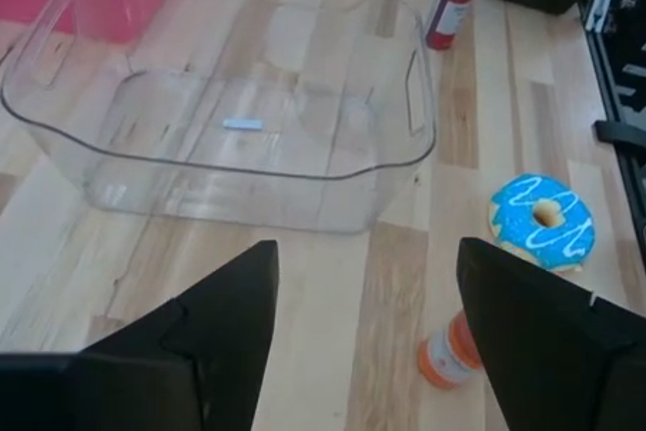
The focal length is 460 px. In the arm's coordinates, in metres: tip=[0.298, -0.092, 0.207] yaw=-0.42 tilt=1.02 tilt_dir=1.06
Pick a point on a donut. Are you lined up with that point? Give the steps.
Donut: at (539, 217)
Spot straight below the gripper: (295, 429)
Offset right in the image ≈ 0.187 m
Offset up in the image ≈ 0.153 m
Image right, in the arm's axes = (cos(yaw), sin(yaw)) = (cos(-0.42), sin(-0.42)) = (0.913, -0.408)
Image up, in the arm's axes = (-sin(yaw), cos(yaw)) = (0.408, 0.913)
Move = offset right * image right + offset up * image up = 0.187 * (0.913, -0.408) + 0.153 * (0.408, 0.913) = (0.233, 0.063) m
Goal = tip + move = (0.298, -0.092) + (0.233, 0.063) = (0.531, -0.029) m
Length of the move = sqrt(0.233^2 + 0.063^2) = 0.241 m
Lined up (within 0.02 m)? 0.241 >= 0.02, so no
